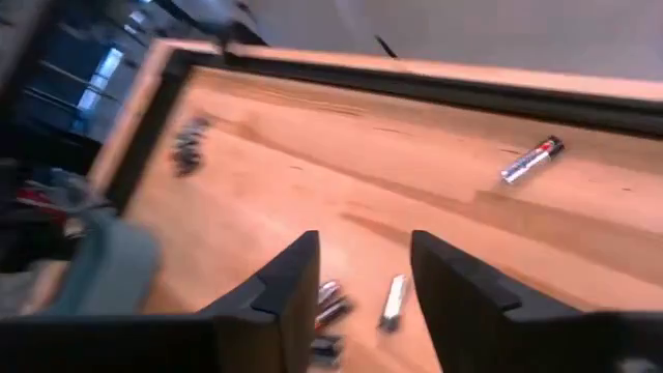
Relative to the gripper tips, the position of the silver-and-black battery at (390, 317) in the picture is lower.
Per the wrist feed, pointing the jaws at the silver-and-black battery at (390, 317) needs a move down.
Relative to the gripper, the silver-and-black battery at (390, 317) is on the right.
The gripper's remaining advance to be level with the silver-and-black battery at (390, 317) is 13.8 cm.
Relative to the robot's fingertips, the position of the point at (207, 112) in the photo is higher.
